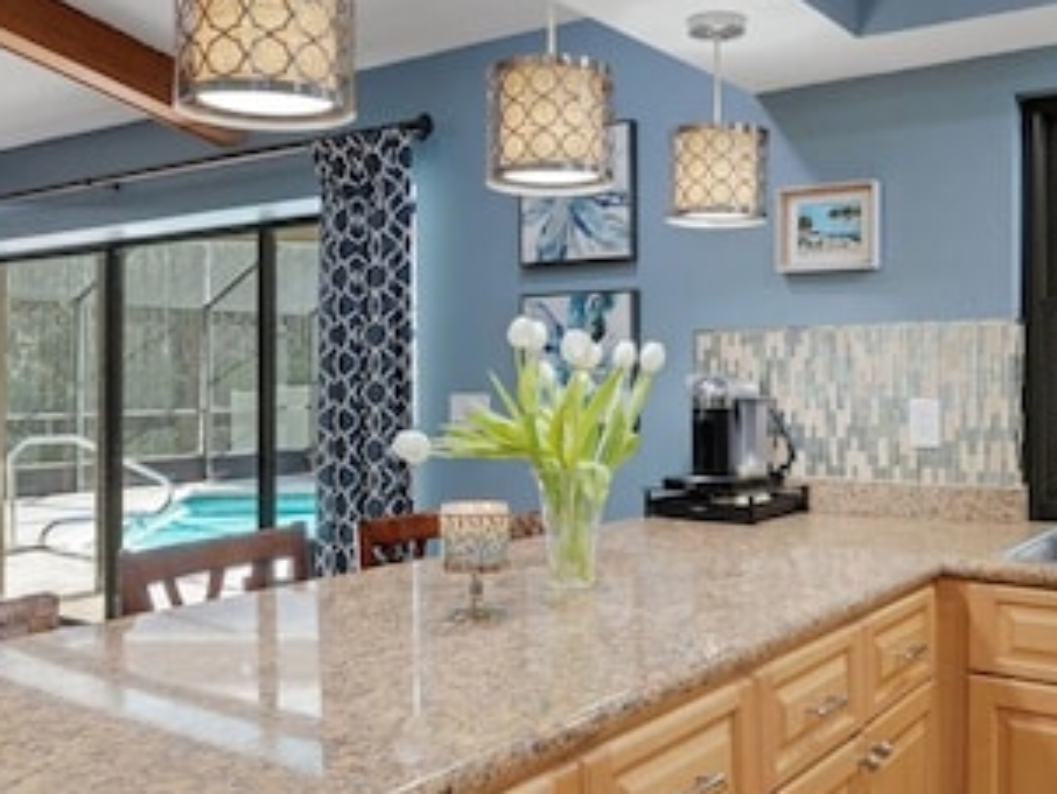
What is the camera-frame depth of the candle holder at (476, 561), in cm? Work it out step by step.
Opposite edges: (474, 500), (474, 619)
Real size across the line of sight ≈ 18.3 cm
Size in the image = 619 − 500 = 119 px
Focal length ≈ 1130 px
Depth = focal length × real size ÷ size in the image = 1130 × 18.3 ÷ 119 = 173.8 cm
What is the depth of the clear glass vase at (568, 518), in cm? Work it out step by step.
Opposite edges: (574, 466), (588, 585)
Real size across the line of sight ≈ 20.5 cm
Size in the image = √((588 − 574)² + (585 − 466)²) = 120 px
Depth = focal length × real size ÷ size in the image = 1130 × 20.5 ÷ 120 = 193.0 cm
